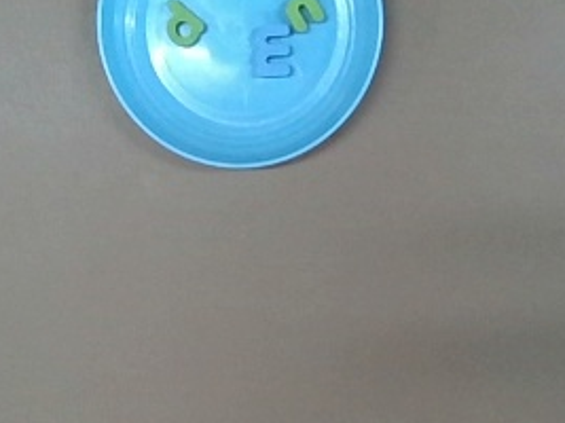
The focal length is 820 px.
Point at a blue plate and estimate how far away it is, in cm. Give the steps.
Position in the image: (240, 9)
Edges: (98, 21), (381, 21)
Span in pixels = 381 - 98 = 283 px
Actual span ≈ 19.8 cm
Distance from the camera = focal length · actual span / span in pixels = 820 · 19.8 / 283 = 57.4 cm
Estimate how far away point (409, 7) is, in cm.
58.7
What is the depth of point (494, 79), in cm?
59.4
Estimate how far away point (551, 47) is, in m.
0.589
